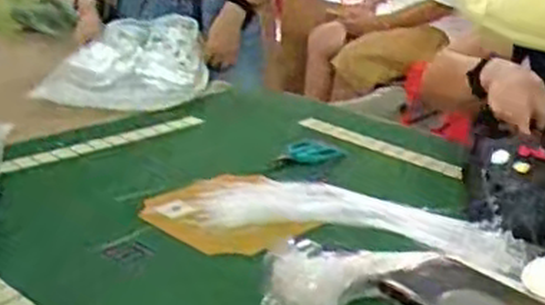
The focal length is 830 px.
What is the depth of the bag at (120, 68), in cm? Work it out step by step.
Opposite edges: (29, 93), (209, 79)
Actual size ≈ 37.2 cm
Apparent size = sqrt((209 - 29)^2 + (93 - 79)^2) = 181 px
Depth = focal length * actual size / apparent size = 830 * 37.2 / 181 = 170.6 cm
